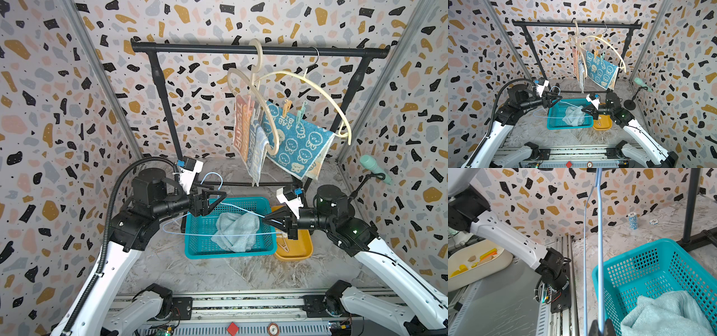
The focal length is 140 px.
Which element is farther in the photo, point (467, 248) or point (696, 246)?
point (467, 248)

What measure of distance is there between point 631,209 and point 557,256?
19.50 inches

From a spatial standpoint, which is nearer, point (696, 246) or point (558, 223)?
point (696, 246)

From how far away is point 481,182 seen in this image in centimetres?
64.8

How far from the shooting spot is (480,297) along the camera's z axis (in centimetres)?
70.3

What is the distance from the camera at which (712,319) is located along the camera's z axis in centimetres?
29.8

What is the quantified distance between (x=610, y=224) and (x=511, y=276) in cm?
55.3

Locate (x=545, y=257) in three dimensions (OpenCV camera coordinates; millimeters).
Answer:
(-112, 14, 477)

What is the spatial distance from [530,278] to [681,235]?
0.659m

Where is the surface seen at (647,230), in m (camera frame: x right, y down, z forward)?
(0.298, -0.091, 0.616)

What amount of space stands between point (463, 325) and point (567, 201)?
2.037ft

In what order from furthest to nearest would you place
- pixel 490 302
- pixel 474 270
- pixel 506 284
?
pixel 474 270
pixel 506 284
pixel 490 302

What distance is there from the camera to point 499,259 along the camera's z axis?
29.65 inches

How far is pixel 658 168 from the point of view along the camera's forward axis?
2.104 ft

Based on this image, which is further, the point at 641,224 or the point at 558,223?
the point at 558,223

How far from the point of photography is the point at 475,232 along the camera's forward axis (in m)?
0.414

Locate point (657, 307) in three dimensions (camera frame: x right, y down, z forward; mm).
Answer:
(173, 120, 314)

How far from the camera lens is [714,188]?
23.40 inches

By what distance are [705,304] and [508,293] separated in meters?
0.689

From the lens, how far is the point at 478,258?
0.957 meters

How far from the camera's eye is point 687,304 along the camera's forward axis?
32.6 centimetres

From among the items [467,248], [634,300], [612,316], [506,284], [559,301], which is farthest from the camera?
[467,248]

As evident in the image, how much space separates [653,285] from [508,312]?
0.526 m
